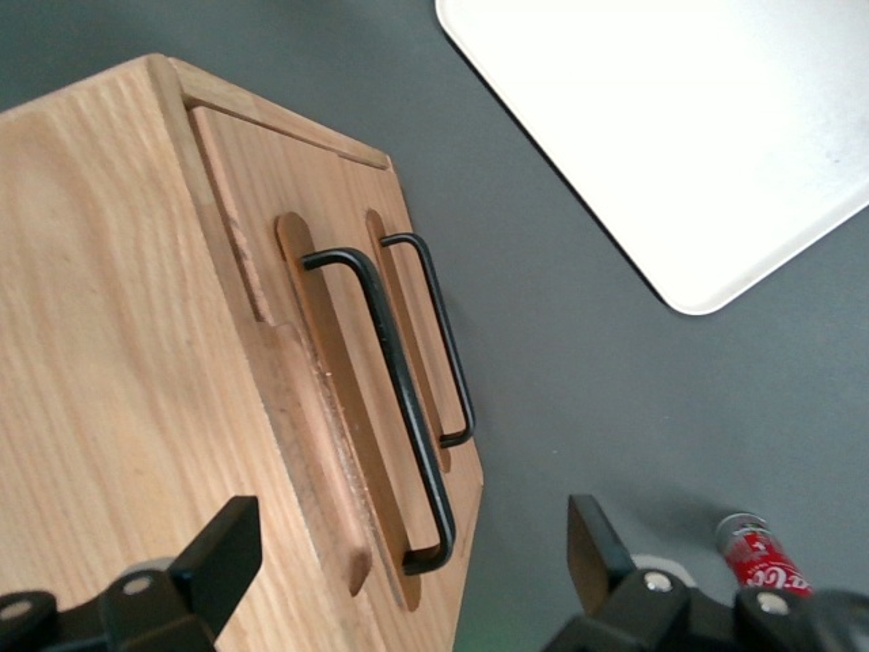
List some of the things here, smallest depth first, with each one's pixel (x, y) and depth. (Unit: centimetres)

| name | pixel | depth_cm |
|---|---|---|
| wooden cabinet | [205, 300] | 19.0 |
| white tray | [714, 141] | 45.0 |
| red soda can | [752, 553] | 47.4 |

